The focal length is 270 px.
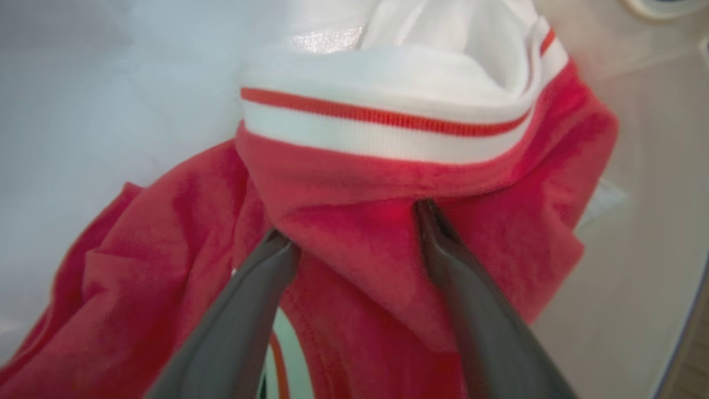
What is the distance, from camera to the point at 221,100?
111mm

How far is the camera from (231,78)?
111mm

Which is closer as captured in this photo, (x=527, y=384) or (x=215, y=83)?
(x=527, y=384)

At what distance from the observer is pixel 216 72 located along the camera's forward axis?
109 millimetres

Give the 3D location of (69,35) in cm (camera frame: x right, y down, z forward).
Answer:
(-10.0, -5.4, 8.7)

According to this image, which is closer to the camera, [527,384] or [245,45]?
[527,384]

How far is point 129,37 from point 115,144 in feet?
0.136

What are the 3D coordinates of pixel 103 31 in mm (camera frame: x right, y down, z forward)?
(-92, -58, 93)

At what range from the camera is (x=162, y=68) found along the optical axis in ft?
0.341

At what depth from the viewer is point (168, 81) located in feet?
0.345

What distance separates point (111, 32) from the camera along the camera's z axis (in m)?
0.095

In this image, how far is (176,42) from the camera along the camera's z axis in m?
0.104

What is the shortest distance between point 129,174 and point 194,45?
0.057 m

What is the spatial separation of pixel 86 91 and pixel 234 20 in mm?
61

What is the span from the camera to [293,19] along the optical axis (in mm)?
113
